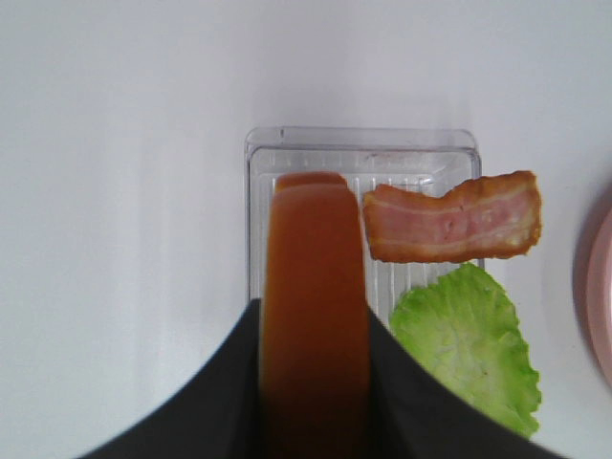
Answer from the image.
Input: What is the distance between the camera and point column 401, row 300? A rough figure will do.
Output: About 31 cm
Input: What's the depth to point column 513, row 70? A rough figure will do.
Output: About 33 cm
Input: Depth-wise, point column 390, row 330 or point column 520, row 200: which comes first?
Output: Point column 520, row 200
